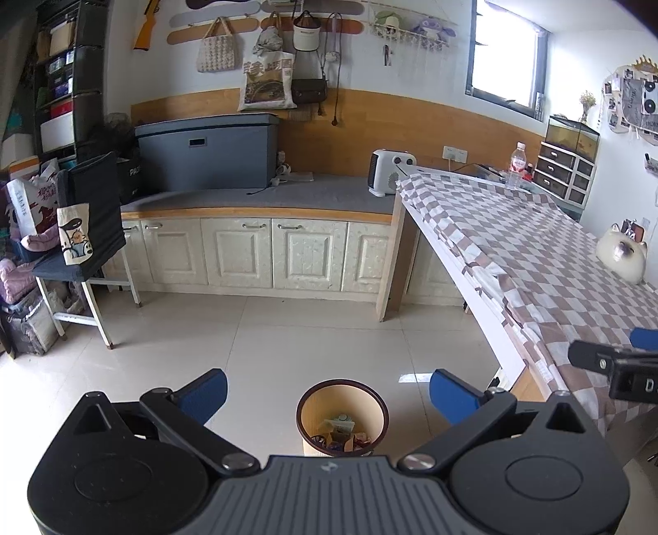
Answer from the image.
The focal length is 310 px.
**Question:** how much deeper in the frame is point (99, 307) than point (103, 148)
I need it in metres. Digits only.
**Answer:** 0.32

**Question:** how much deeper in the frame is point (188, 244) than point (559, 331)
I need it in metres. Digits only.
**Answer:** 1.07

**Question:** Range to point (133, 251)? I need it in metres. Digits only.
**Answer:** 1.39

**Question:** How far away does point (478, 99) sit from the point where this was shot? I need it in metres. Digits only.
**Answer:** 1.44

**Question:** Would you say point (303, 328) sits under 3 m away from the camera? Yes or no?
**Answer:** yes

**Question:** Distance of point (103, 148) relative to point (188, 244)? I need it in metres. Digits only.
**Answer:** 0.72

